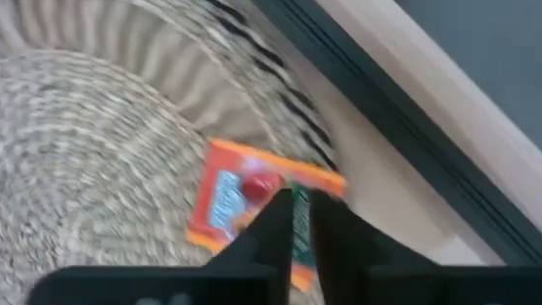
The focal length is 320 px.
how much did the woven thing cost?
Can't tell from a photo.
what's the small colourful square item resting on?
It's resting on a round woven mat, near its edge.
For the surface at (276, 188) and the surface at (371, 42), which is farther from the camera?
The surface at (276, 188)
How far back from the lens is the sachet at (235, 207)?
6.8 inches
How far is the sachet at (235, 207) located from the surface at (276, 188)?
1.1 inches
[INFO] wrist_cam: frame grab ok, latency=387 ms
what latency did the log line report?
387 ms
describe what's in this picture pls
A blurry view of a black gripper over a small orange-edged packet on a round woven mat, with a dark strip running diagonally at the right.
